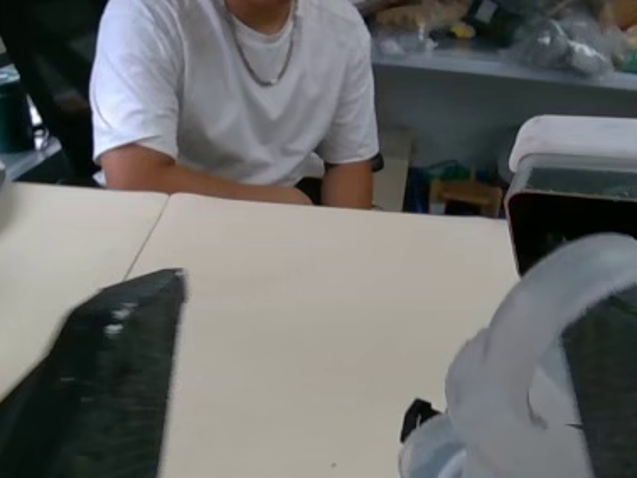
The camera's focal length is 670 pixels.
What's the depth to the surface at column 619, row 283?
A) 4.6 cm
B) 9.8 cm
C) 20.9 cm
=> B
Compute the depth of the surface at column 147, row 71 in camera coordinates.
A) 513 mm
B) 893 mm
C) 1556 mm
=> B
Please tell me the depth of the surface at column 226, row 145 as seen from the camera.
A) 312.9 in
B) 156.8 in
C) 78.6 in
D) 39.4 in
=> D
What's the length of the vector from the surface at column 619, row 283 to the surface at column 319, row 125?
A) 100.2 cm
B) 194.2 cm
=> A
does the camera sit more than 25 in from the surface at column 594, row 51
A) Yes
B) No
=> A
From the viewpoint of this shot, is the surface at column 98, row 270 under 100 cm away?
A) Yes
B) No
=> A
